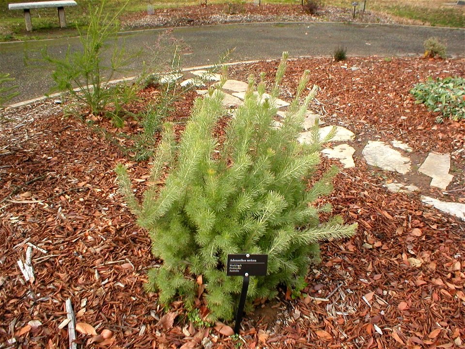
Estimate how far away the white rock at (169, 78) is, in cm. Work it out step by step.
Endpoints: (159, 79), (183, 76)
Actual span ≈ 31.4 cm
Span in the image = sqrt((183 - 159)^2 + (79 - 76)^2) = 24 px
Focal length ≈ 400 px
Depth = focal length * actual span / span in the image = 400 * 31.4 / 24 = 523.3 cm
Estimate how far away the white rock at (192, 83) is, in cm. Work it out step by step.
Endpoints: (179, 84), (204, 83)
Actual span ≈ 35.8 cm
Span in the image = sqrt((204 - 179)^2 + (84 - 83)^2) = 25 px
Depth = focal length * actual span / span in the image = 400 * 35.8 / 25 = 572.8 cm
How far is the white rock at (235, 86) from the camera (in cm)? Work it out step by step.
Endpoints: (223, 84), (247, 88)
Actual span ≈ 36.3 cm
Span in the image = sqrt((247 - 223)^2 + (88 - 84)^2) = 24 px
Depth = focal length * actual span / span in the image = 400 * 36.3 / 24 = 605.0 cm
